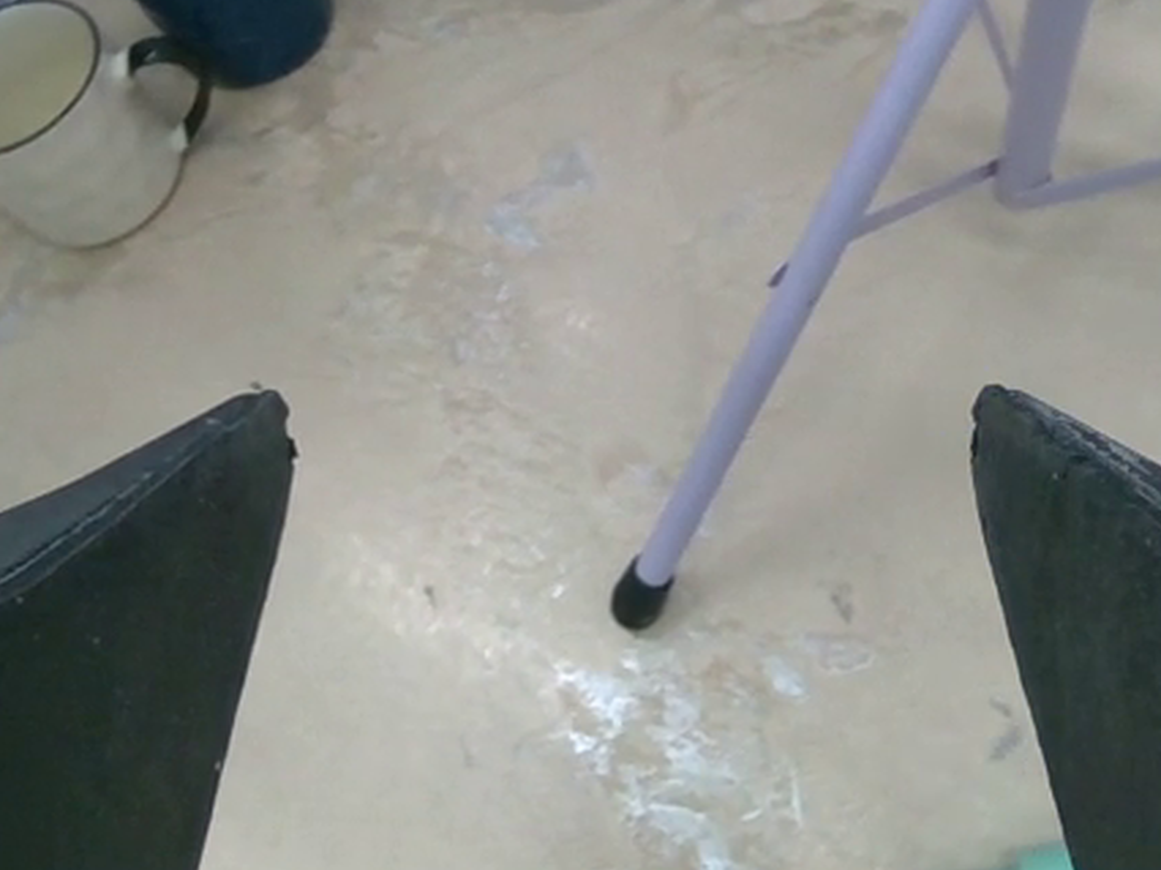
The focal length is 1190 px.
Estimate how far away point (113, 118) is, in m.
0.525
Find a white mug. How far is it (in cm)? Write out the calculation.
Pixel: (31, 113)
Edges: (11, 215), (94, 22)
Apparent span = √((94 - 11)² + (215 - 22)²) = 210 px
Actual span ≈ 9.5 cm
Depth = focal length × actual span / apparent span = 1190 × 9.5 / 210 = 53.8 cm
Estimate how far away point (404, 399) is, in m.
0.507
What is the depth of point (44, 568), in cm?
9.0
